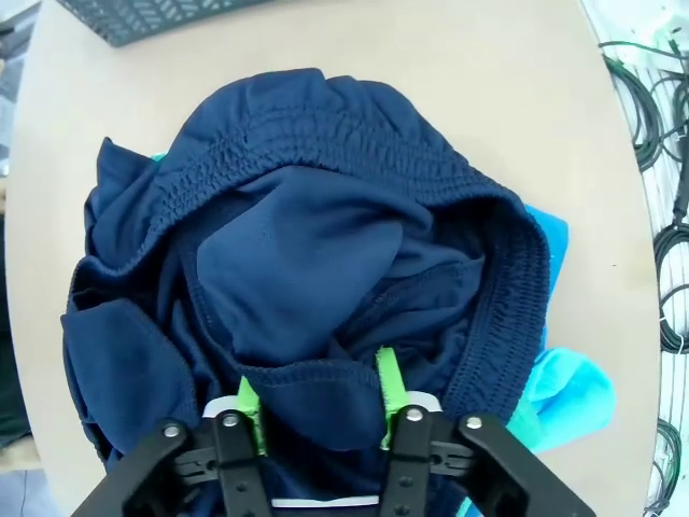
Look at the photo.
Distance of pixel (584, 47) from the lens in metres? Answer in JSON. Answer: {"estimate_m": 0.278}
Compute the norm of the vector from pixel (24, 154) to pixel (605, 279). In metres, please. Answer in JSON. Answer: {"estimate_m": 0.539}
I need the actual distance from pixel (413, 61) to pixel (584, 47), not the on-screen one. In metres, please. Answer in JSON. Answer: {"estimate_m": 0.174}
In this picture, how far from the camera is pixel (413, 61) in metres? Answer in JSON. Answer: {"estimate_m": 0.278}
